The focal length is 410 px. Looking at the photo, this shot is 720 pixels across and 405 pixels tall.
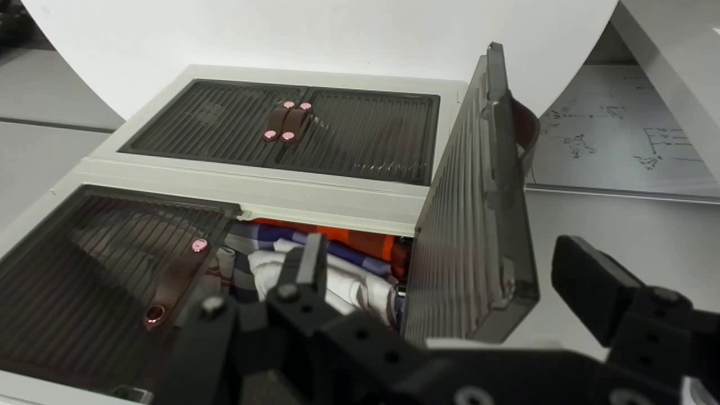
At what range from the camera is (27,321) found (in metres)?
0.356

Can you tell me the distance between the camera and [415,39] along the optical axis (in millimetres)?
601

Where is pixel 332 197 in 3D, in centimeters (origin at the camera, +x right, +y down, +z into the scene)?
(-3.0, -0.7, 44.6)

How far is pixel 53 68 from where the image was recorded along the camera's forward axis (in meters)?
1.499

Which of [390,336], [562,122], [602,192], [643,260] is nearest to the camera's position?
[390,336]

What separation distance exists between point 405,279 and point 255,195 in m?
0.187

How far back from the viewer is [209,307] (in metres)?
0.104

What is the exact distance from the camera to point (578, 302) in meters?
0.144

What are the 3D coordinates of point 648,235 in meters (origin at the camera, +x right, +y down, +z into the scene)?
(0.568, 0.063, 0.814)

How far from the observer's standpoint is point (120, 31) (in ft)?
2.286

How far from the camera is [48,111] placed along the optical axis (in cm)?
129.8

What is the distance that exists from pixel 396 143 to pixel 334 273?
19.8 centimetres

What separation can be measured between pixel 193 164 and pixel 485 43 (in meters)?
0.428

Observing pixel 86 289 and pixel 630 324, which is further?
pixel 86 289

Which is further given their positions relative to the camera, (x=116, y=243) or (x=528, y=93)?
(x=528, y=93)

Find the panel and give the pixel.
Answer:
(466, 214)

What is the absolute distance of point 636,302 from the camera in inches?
4.46

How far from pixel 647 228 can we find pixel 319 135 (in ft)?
2.297
